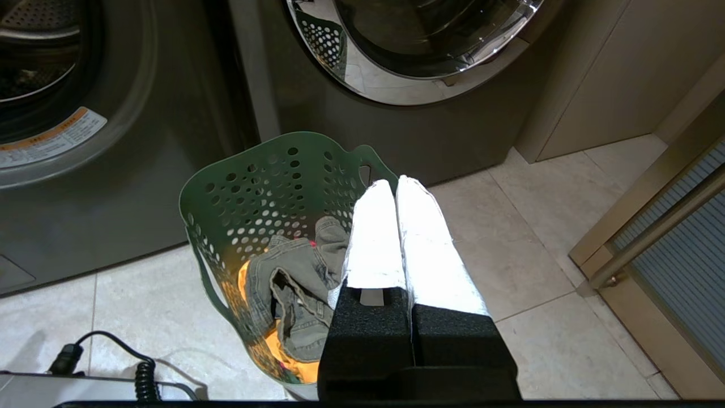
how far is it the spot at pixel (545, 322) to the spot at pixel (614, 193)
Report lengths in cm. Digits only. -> 49.4
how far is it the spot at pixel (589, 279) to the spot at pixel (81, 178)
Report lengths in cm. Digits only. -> 103.1
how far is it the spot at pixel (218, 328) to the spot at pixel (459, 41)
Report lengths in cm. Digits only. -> 76.2
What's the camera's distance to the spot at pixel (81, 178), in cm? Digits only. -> 62.5
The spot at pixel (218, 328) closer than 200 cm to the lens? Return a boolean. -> True
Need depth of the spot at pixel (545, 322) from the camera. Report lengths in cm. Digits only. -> 80.4
